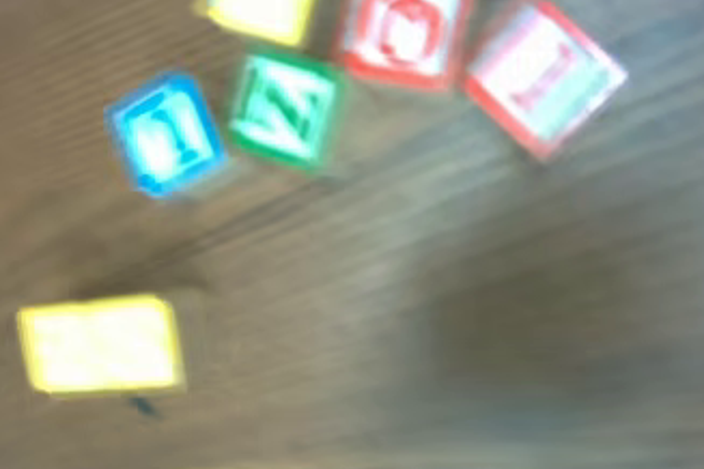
Hey, in this wrist-cam shot, is the red-faced block @ 403,33 down or up from the yellow-faced block @ 102,345?
up
Across the image, toward the yellow-faced block @ 102,345, which way does the red-faced block @ 403,33 need to go? Left or right?
left
is a 2 inches opening between the fingers too small for the yellow-faced block @ 102,345?
no
